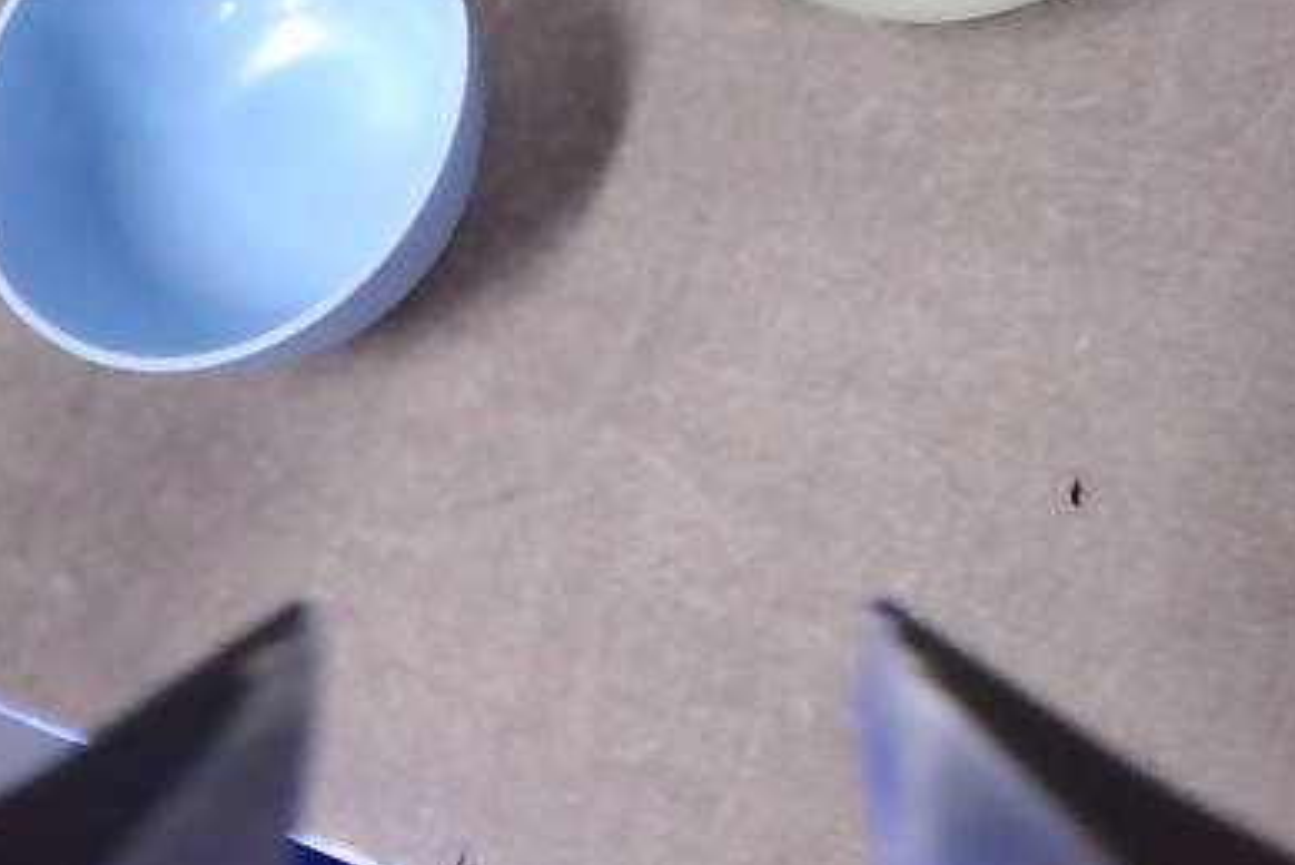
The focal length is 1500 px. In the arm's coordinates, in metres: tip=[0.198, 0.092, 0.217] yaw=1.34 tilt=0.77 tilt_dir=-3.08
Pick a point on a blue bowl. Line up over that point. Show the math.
Blue bowl: at (225, 105)
Spot straight below the gripper: (848, 801)
Error right in the picture ≈ -0.165 m
Error up in the picture ≈ 0.189 m
Picture right, in the arm's axes = (cos(yaw), sin(yaw)) = (cos(1.34), sin(1.34)) = (0.229, 0.973)
Picture up, in the arm's axes = (-sin(yaw), cos(yaw)) = (-0.973, 0.229)
Move = error right × picture right + error up × picture up = -0.165 × (0.229, 0.973) + 0.189 × (-0.973, 0.229) = (-0.222, -0.117) m
Target = tip + move = (0.198, 0.092) + (-0.222, -0.117) = (-0.024, -0.025) m
Length of the move = √((-0.222)² + (-0.117)²) = 0.251 m
Lined up before moving (within 0.02 m)? 0.251 ≥ 0.02, so no
